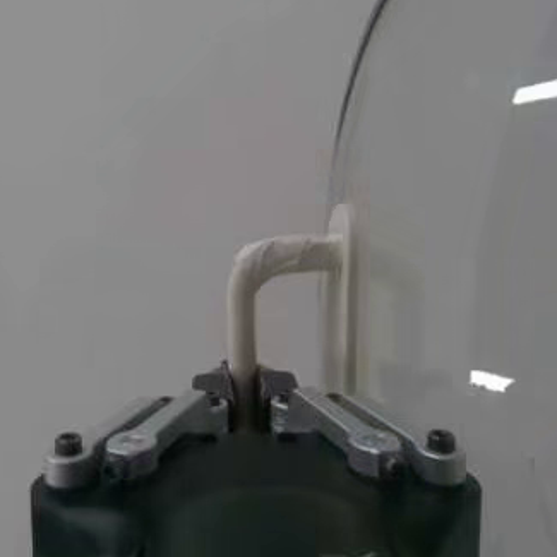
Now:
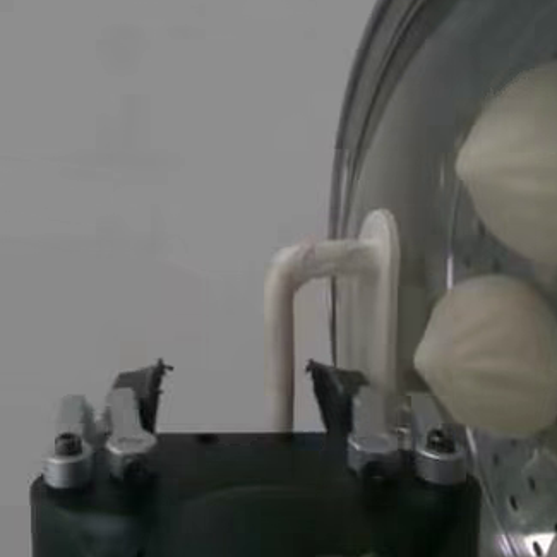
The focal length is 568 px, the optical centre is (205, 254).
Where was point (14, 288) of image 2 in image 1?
[307, 26]
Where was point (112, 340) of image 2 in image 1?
[398, 79]
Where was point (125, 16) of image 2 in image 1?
out of view
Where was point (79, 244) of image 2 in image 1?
out of view
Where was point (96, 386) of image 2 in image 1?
[378, 122]
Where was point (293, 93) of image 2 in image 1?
out of view
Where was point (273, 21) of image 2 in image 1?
out of view
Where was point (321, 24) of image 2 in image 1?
out of view
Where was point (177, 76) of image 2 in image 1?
out of view
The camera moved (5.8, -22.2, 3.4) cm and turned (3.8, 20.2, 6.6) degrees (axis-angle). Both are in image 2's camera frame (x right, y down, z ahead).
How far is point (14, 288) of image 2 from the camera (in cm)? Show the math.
Same point in image 1: (307, 26)
Lens distortion: small
Without the rotation = (307, 26) rotated by (-3.8, -20.2, -6.6) degrees = (80, 69)
Shift in y = 69 - 288 = -219 px
Pixels from centre = 69 - 254 = -185 px
Depth = (focal length * move down - pixels from centre * move ahead) / shift = (568 * (-22.2) - (-185) * 3.4) / (-219) = (-12609.6 - (-629)) / (-219) = -11980.6 / (-219) = 54.7 cm
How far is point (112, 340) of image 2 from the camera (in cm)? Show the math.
Same point in image 1: (398, 79)
Lens distortion: small
Without the rotation = (398, 79) rotated by (-3.8, -20.2, -6.6) degrees = (172, 119)
Shift in y = 119 - 340 = -221 px
Pixels from centre = 119 - 254 = -135 px
Depth = (focal length * move down - pixels from centre * move ahead) / shift = (568 * (-22.2) - (-135) * 3.4) / (-221) = (-12609.6 - (-459)) / (-221) = -12150.6 / (-221) = 55.0 cm
